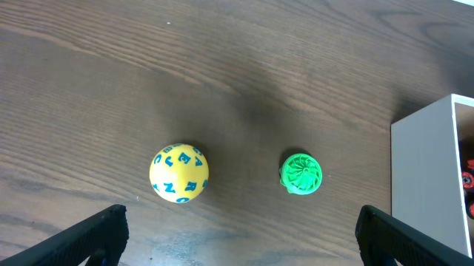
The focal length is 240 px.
tool tip to the yellow lettered ball seen at (178, 167) along axis (inches): 5.4
the yellow lettered ball seen at (178, 167) lateral offset (inches; positive means right): -2.4
